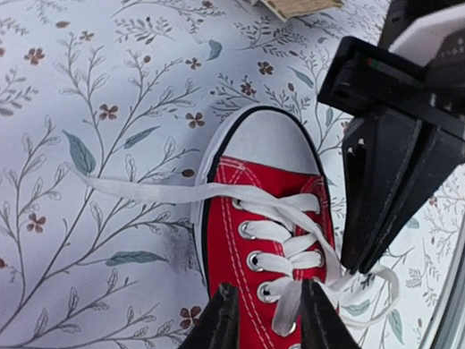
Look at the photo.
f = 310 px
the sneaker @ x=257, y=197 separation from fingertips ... 6 cm
